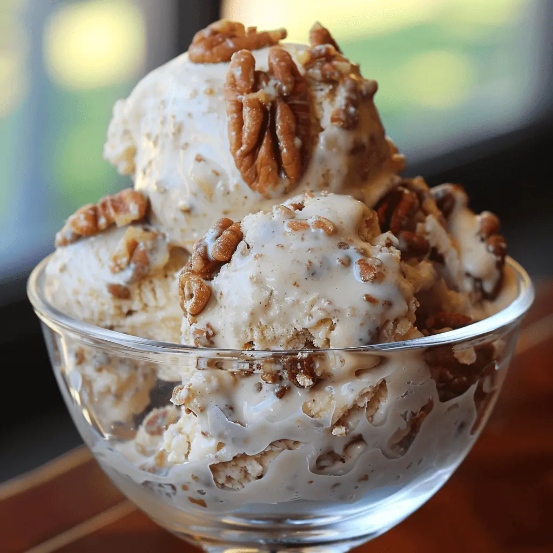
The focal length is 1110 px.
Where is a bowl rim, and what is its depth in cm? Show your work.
Pixel: (162, 346)
Edges: (49, 327), (522, 316)
Size in the image = √((522 − 49)² + (327 − 316)²) = 473 px
Real size ≈ 9.1 cm
Distance from the camera = focal length × real size / size in the image = 1110 × 9.1 / 473 = 21.4 cm
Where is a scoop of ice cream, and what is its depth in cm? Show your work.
Pixel: (250, 135)
Edges: (104, 153), (380, 122)
Size in the image = √((380 − 104)² + (153 − 122)²) = 278 px
Real size ≈ 6.4 cm
Distance from the camera = focal length × real size / size in the image = 1110 × 6.4 / 278 = 25.6 cm
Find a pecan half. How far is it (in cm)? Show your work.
Pixel: (268, 120)
Edges: (269, 50), (274, 188)
Size in the image = √((274 − 269)² + (188 − 50)²) = 138 px
Real size ≈ 3.1 cm
Distance from the camera = focal length × real size / size in the image = 1110 × 3.1 / 138 = 24.9 cm
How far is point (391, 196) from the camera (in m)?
0.262
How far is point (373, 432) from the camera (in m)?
0.211
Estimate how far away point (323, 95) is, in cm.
25.6
